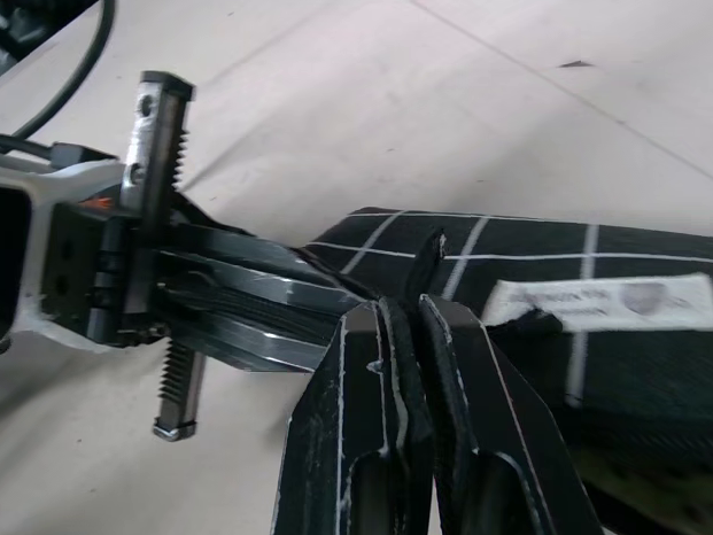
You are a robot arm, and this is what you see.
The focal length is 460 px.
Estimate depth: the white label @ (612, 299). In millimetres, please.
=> Estimated at 126 millimetres.
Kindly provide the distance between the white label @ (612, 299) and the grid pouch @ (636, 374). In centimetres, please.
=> Estimated: 2.4 centimetres.
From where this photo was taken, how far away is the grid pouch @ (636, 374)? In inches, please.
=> The grid pouch @ (636, 374) sits about 4.3 inches away.
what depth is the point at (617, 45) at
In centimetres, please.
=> It's roughly 22.1 centimetres from the lens.
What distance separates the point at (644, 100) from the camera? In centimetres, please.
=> 20.3 centimetres, roughly.
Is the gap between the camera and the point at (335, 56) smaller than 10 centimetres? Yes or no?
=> No.
